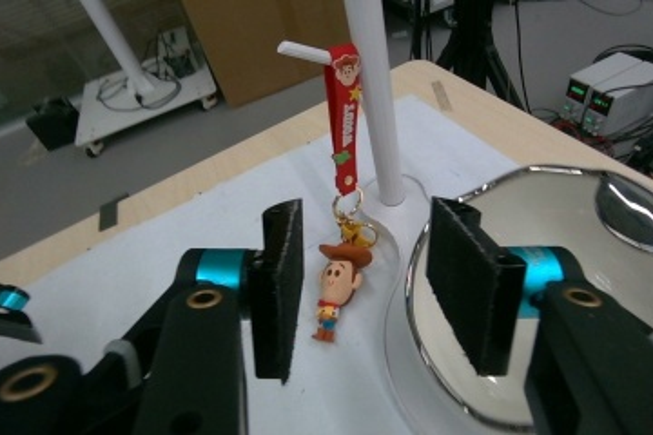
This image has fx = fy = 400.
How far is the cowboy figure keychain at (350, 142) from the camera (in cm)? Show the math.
Physical span ≈ 16.8 cm
Edges: (343, 306), (355, 50)
Apparent span = √((355 − 343)² + (306 − 50)²) = 256 px
Depth = focal length × physical span / apparent span = 400 × 16.8 / 256 = 26.2 cm
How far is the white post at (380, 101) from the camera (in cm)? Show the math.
Physical span ≈ 1.9 cm
Edges: (364, 103), (393, 100)
Apparent span = √((393 − 364)² + (103 − 100)²) = 29 px
Depth = focal length × physical span / apparent span = 400 × 1.9 / 29 = 26.2 cm
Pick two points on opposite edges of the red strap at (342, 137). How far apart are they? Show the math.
Physical span ≈ 10.3 cm
Edges: (342, 46), (342, 193)
Apparent span = 193 − 46 = 147 px
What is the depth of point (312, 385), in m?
0.255
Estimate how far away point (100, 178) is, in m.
1.680
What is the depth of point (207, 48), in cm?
164.8
